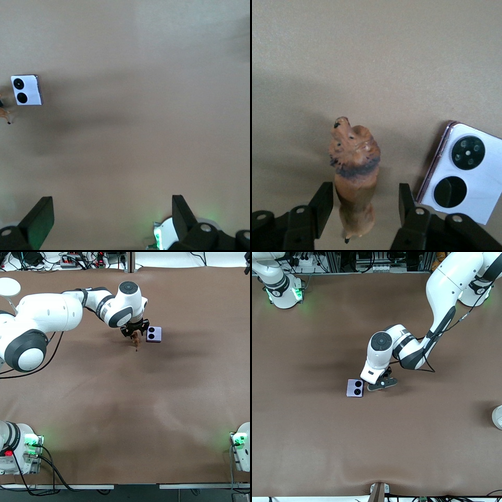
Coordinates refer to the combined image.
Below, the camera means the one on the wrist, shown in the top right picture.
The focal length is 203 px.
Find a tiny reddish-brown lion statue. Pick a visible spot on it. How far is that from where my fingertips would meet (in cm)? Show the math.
Where the fingertips would meet: pixel (366, 203), depth ≈ 16.4 cm
Tiny reddish-brown lion statue: pixel (353, 166), depth ≈ 11.6 cm
Forward = object depth - fingertip depth = 11.6 - 16.4 = -4.8 cm
Right of the fingertips ≈ -0.4 cm
Down from the fingertips ≈ -4.0 cm
Straight-line distance = sqrt(forward^2 + right^2 + down^2) = sqrt((-4.8)^2 + (-0.4)^2 + (-4.0)^2) = 6.3 cm
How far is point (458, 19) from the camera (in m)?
0.172
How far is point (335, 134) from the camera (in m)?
0.118
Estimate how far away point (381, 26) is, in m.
0.167
